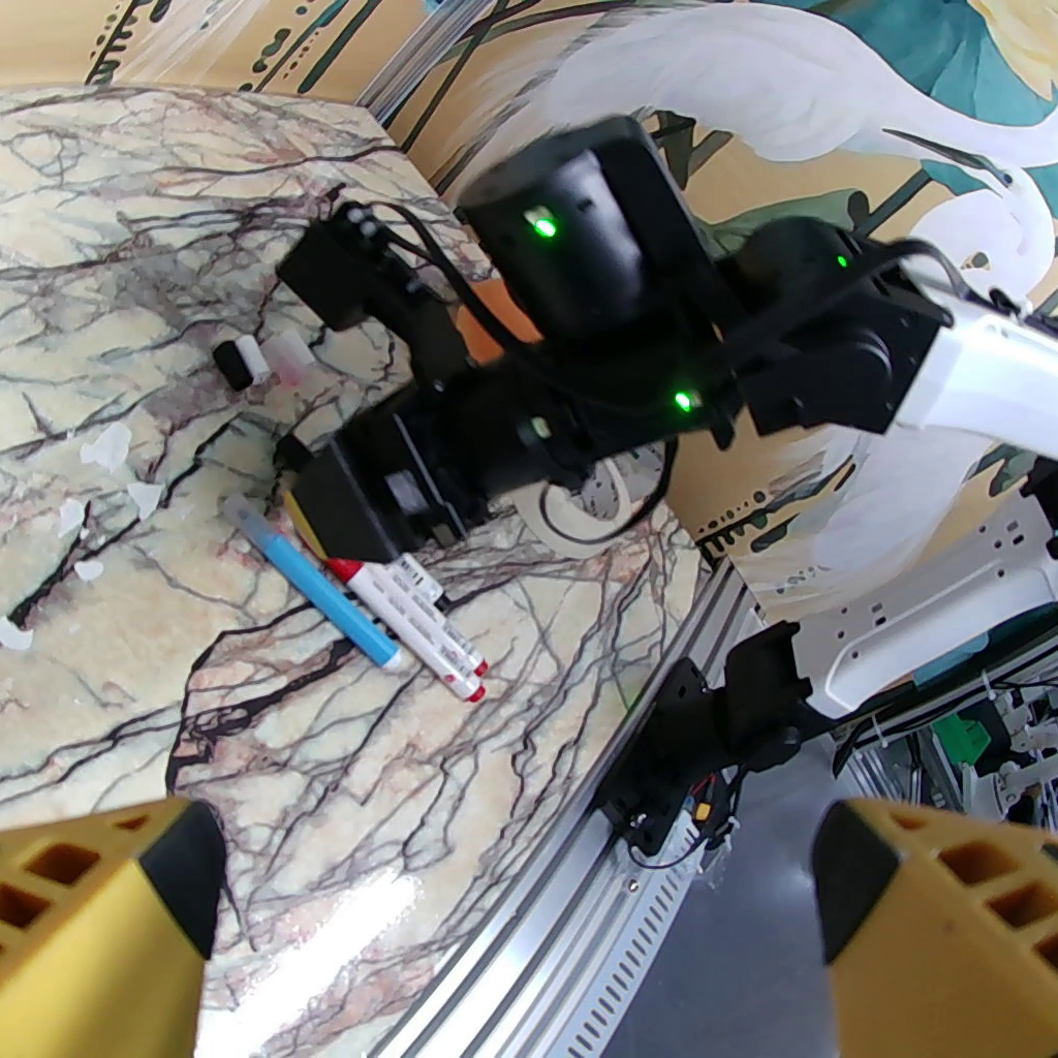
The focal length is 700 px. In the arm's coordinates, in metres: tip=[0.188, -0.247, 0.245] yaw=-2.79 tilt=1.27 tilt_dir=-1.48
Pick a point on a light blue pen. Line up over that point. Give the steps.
Light blue pen: at (239, 512)
Where the gripper would land: (147, 893)
Error right in the picture ≈ 0.007 m
Error up in the picture ≈ 0.210 m
Picture right, in the arm's axes = (cos(yaw), sin(yaw)) = (cos(-2.79), sin(-2.79)) = (-0.939, -0.344)
Picture up, in the arm's axes = (-sin(yaw), cos(yaw)) = (0.344, -0.939)
Move = error right × picture right + error up × picture up = 0.007 × (-0.939, -0.344) + 0.210 × (0.344, -0.939) = (0.066, -0.200) m
Goal = tip + move = (0.188, -0.247) + (0.066, -0.200) = (0.254, -0.447) m
Distance to move = √(0.066² + (-0.200)²) = 0.211 m
Lined up before the move (within 0.02 m)? 0.211 ≥ 0.02, so no
